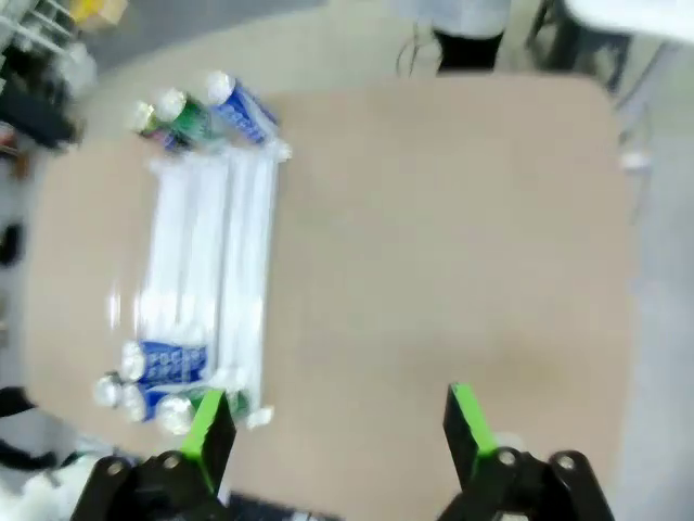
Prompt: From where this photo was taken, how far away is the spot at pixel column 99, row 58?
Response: ~82.6 in

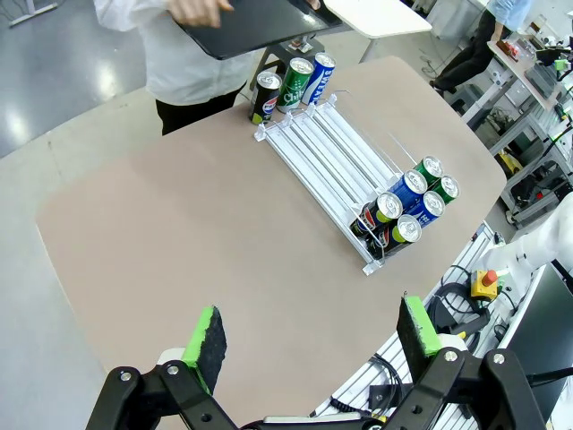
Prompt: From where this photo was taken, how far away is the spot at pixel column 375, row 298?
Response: ~24.0 in

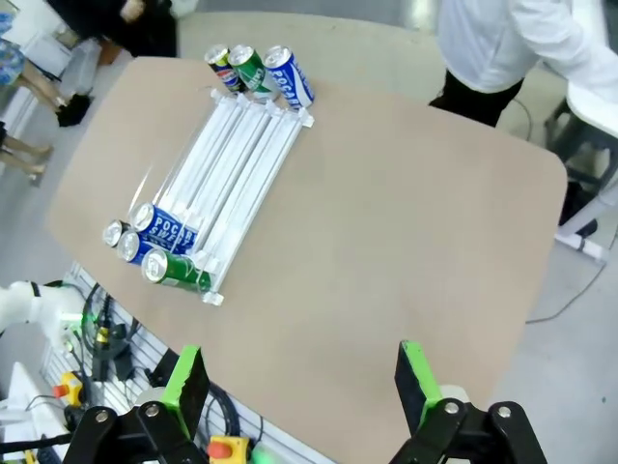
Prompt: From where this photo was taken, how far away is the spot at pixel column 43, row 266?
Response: ~83.8 in

